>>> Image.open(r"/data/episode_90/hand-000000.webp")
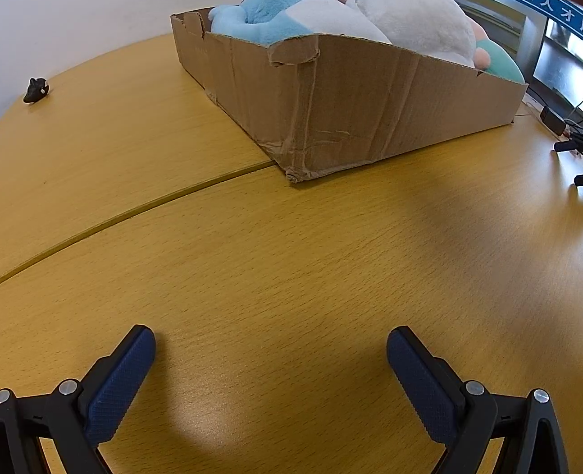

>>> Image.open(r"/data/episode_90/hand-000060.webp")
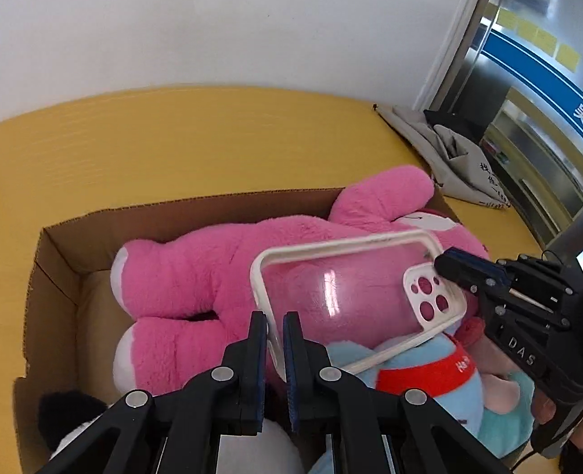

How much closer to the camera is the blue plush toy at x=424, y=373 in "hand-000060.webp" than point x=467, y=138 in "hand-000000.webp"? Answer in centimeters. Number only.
13.5
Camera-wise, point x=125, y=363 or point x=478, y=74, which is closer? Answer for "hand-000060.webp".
point x=125, y=363
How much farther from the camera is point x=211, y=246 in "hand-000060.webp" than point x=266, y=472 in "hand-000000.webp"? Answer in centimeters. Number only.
12.4
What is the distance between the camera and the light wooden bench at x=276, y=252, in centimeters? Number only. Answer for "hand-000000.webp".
14.6
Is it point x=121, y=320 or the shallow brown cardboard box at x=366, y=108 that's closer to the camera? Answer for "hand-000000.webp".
point x=121, y=320
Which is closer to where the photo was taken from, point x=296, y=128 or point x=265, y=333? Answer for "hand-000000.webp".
point x=265, y=333
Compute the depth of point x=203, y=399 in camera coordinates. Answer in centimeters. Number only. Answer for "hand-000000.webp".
9.8
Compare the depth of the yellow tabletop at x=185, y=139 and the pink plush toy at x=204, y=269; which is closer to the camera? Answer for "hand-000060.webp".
pink plush toy
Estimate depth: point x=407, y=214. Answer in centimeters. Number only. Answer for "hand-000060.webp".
26.9
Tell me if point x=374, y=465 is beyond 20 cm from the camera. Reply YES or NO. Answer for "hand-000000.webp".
NO
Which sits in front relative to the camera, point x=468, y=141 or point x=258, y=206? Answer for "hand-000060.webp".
point x=258, y=206
